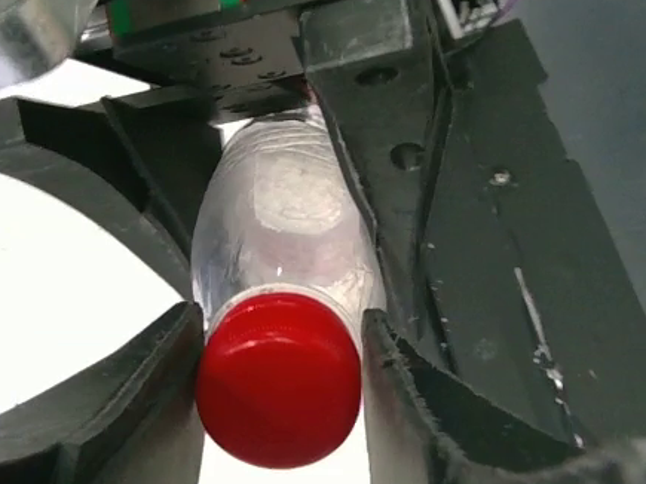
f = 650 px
Distance between end-effector fingertips and the bottle at (x=287, y=279)? Answer in mm.
16 millimetres.

